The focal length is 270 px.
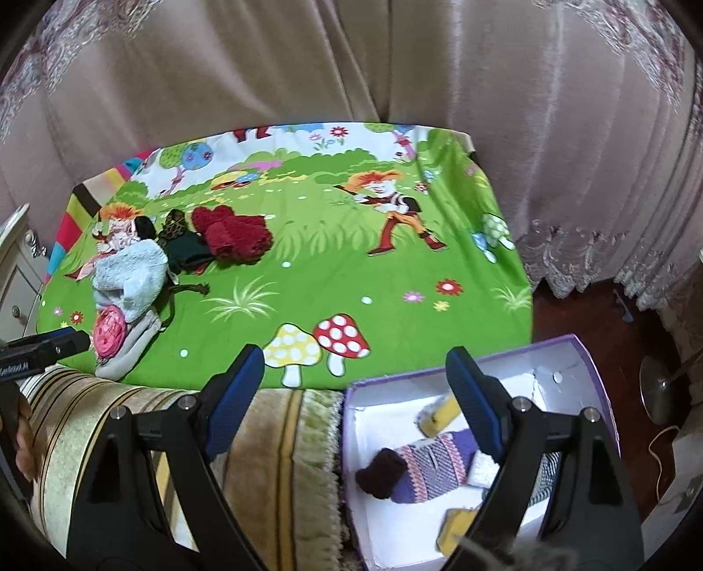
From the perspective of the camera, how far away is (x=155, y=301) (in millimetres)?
307

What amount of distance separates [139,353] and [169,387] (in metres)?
0.065

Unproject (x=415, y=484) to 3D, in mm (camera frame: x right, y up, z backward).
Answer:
(69, -237, -231)

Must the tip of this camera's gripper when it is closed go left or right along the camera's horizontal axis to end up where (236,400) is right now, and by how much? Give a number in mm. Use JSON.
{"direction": "left", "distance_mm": 45}

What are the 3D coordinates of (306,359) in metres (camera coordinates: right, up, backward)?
(-0.049, -0.088, -0.265)

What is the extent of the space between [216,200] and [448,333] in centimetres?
48.0

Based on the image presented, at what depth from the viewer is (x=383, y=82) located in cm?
53.4

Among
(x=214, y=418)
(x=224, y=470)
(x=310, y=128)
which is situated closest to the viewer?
(x=214, y=418)

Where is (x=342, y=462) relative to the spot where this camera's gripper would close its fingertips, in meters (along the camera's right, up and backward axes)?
(-0.011, -0.122, -0.058)

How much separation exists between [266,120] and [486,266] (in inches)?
24.25

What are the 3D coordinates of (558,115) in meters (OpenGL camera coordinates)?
(0.517, 0.401, -0.449)

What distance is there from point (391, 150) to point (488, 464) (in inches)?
25.10

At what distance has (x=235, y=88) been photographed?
19.26 inches

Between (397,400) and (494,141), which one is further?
(494,141)

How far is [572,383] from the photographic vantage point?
260mm

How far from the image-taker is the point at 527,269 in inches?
33.47

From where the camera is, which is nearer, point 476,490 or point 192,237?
point 476,490

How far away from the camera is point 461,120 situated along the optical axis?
0.558 metres

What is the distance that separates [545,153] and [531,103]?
0.536ft

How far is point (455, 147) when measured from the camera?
0.423m

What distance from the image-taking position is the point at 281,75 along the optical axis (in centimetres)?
48.7

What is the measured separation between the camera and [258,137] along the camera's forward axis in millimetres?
611

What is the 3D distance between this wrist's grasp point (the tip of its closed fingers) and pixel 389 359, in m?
0.149

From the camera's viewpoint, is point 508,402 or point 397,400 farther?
point 397,400

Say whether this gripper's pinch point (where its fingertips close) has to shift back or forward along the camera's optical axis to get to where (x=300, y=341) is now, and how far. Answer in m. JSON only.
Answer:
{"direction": "forward", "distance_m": 0.149}

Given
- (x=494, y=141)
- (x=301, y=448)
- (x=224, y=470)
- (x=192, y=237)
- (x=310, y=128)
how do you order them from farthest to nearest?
1. (x=310, y=128)
2. (x=494, y=141)
3. (x=192, y=237)
4. (x=301, y=448)
5. (x=224, y=470)

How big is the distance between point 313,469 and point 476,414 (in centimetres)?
14.6
